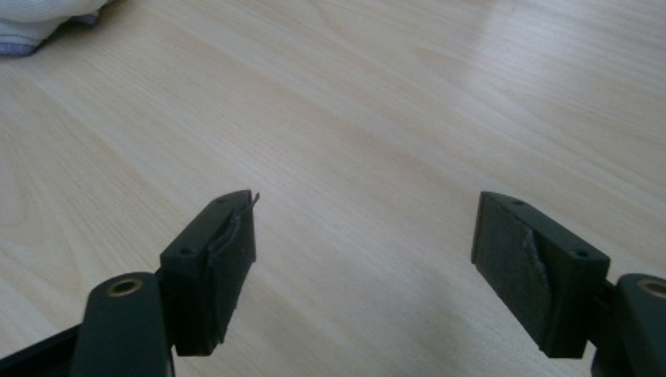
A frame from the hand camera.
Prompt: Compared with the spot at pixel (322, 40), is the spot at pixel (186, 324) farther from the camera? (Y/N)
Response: N

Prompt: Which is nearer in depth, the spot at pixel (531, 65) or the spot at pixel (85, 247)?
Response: the spot at pixel (85, 247)

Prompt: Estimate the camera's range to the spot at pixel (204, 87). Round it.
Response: 0.18 m

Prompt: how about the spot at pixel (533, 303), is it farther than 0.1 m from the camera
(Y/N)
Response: N

